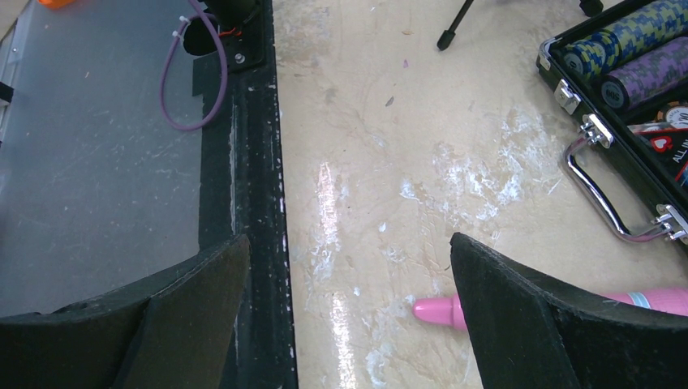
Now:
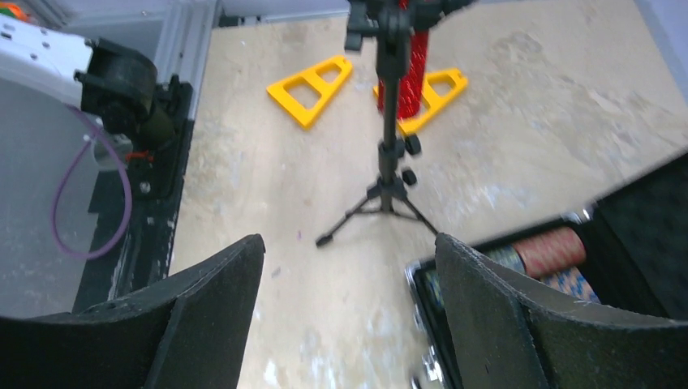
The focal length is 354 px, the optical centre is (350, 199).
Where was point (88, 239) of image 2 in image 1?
[198, 117]
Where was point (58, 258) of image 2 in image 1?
[177, 139]
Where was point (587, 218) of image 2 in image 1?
out of view
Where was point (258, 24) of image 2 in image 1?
out of view
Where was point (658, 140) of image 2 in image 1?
out of view
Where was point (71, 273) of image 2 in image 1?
[191, 148]
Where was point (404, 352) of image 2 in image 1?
[551, 141]
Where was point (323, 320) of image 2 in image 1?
[451, 132]
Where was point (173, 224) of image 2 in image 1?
[274, 87]
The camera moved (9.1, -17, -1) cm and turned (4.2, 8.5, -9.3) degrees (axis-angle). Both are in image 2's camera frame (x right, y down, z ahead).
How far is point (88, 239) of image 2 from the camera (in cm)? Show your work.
Same point in image 1: (198, 117)
Lens distortion: small
Corrected for the turn = (198, 117) rotated by (-4.2, -8.5, 9.3) degrees = (149, 110)
Disparity in y = 110 - 239 = -129 px
Pixels from centre = 110 - 199 = -89 px
Depth = (focal length · move down - pixels from centre · move ahead) / disparity = (354 · (-17) - (-89) · (-1)) / (-129) = (-6018 - 89) / (-129) = -6107 / (-129) = 47.3 cm
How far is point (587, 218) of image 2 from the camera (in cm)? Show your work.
Same point in image 1: out of view, so can't triangulate
Depth by eye ≈ 38.6 cm
